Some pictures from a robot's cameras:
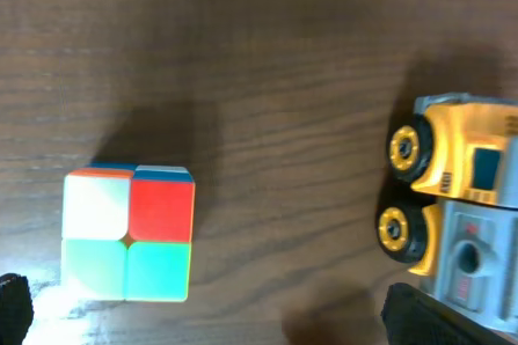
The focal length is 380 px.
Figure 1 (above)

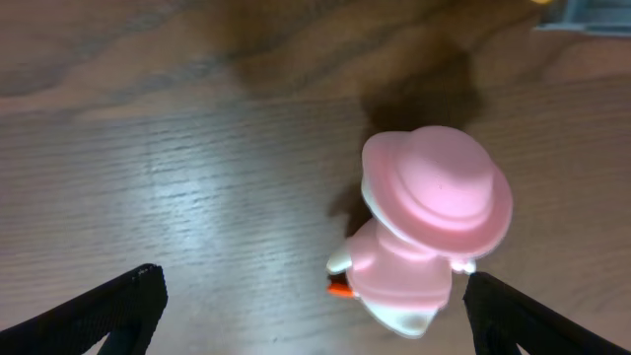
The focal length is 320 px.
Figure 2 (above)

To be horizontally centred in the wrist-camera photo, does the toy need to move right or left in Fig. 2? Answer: left
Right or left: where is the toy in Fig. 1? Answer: left
